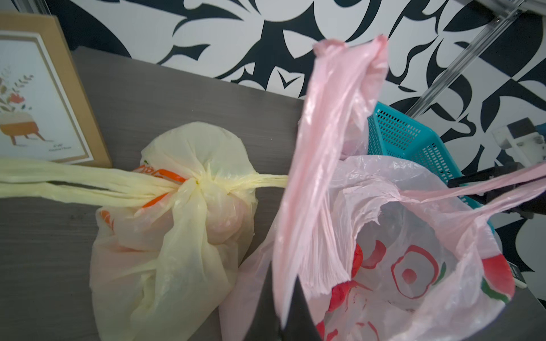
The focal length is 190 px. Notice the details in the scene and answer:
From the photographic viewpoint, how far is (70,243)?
0.815 ft

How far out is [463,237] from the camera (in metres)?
0.159

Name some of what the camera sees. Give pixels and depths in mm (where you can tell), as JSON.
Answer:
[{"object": "pink plastic bag", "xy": [413, 251]}, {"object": "tied yellow bag", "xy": [177, 221], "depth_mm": 190}]

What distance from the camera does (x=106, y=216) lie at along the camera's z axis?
0.209m

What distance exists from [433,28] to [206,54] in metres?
0.719

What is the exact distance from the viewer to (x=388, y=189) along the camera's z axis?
0.177 meters

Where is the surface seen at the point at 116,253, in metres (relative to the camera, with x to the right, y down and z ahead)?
(-0.170, 0.088, 0.202)

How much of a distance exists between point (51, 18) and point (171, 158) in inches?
7.65

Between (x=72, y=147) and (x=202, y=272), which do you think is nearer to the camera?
(x=202, y=272)

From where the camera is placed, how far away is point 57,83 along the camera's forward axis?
0.238 m

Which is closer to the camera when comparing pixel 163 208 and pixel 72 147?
pixel 163 208

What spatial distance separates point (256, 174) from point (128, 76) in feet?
1.437

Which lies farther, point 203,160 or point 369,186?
point 203,160

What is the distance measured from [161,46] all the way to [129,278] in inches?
21.20

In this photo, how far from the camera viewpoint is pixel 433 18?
59.0 cm

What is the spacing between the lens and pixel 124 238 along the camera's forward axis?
200 mm

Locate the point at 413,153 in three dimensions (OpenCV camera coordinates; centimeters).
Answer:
(47.5, -4.0, 65.9)

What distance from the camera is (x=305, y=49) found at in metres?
0.587
